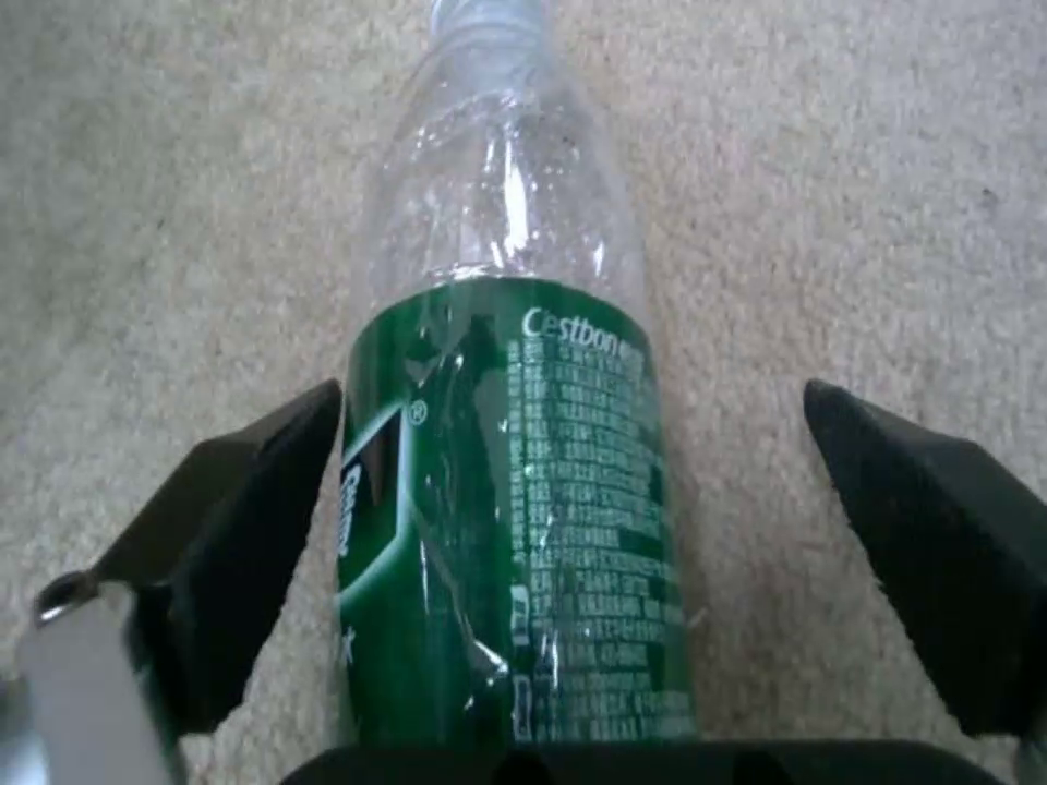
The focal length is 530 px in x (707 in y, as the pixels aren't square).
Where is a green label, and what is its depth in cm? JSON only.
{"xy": [510, 614], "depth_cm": 8.6}
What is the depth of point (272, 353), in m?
0.15
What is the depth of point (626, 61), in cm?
18.4
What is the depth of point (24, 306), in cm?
15.7
